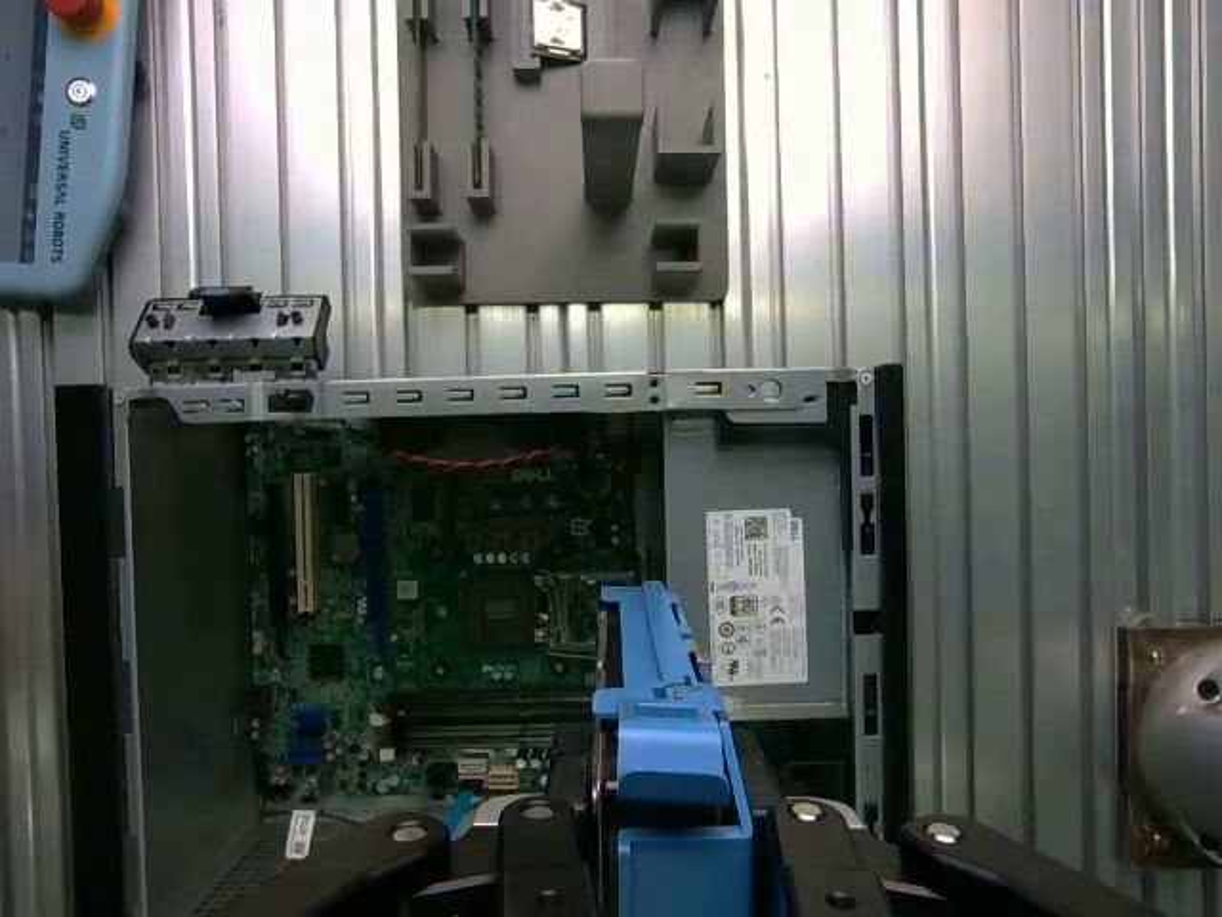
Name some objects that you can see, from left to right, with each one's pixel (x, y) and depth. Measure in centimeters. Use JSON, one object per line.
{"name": "metal bracket", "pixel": [210, 335], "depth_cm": 35.5}
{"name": "green computer motherboard", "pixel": [417, 606], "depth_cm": 47.3}
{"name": "metal bracket", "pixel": [799, 396], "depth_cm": 31.8}

